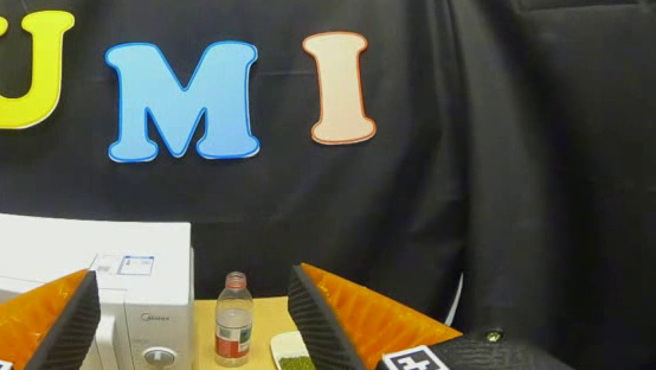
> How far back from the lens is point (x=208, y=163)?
799 mm
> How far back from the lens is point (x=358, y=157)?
916 mm
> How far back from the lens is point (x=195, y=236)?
821 mm
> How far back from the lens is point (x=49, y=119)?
641 mm
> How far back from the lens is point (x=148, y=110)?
727 mm
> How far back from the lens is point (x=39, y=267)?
386 mm
